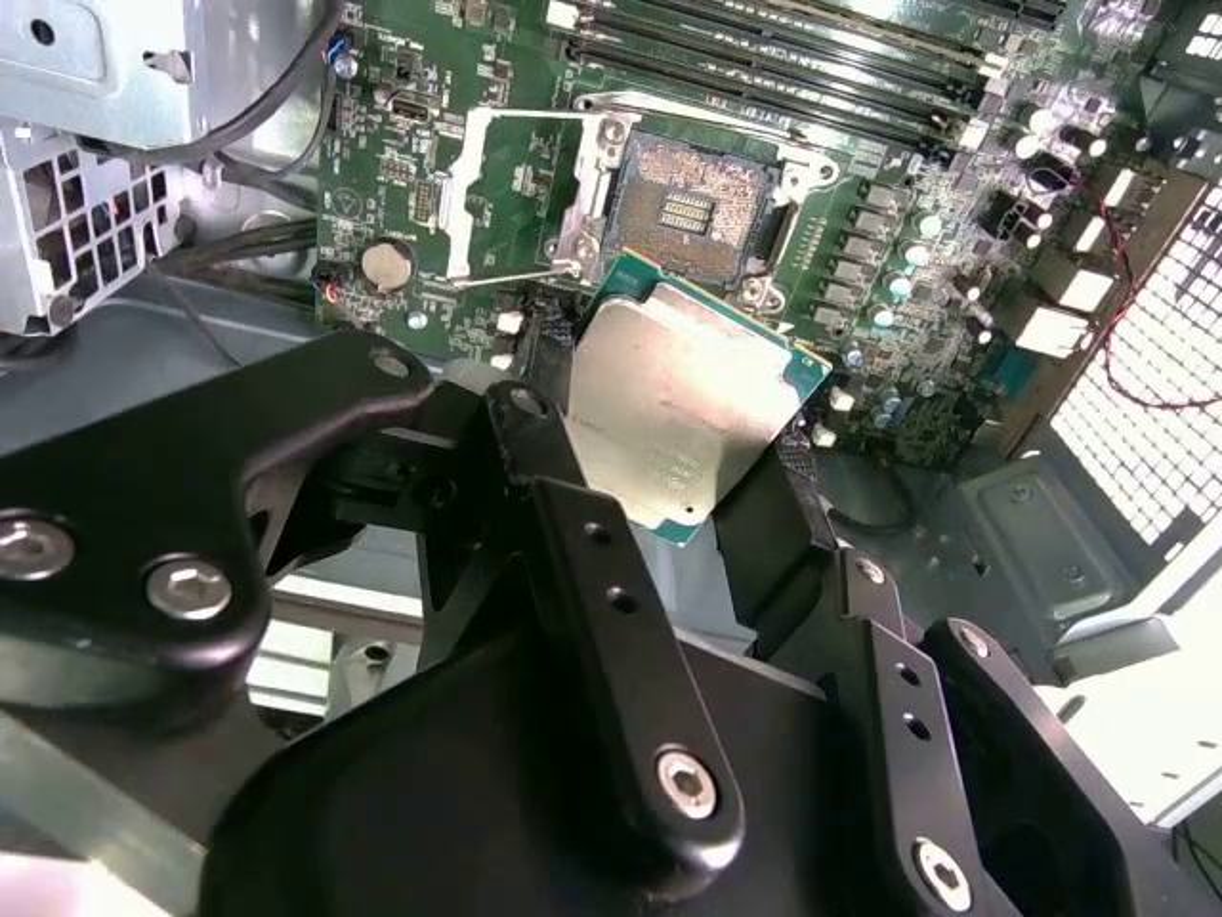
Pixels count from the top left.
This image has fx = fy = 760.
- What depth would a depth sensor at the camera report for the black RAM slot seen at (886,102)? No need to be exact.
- approx. 271 mm
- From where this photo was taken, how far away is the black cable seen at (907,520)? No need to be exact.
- approx. 326 mm
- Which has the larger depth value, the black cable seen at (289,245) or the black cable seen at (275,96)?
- the black cable seen at (289,245)
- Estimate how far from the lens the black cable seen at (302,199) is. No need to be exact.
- approx. 311 mm
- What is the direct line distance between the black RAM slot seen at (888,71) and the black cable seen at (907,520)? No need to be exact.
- approx. 178 mm
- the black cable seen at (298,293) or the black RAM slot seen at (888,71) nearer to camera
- the black RAM slot
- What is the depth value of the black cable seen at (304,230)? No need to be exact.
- approx. 319 mm
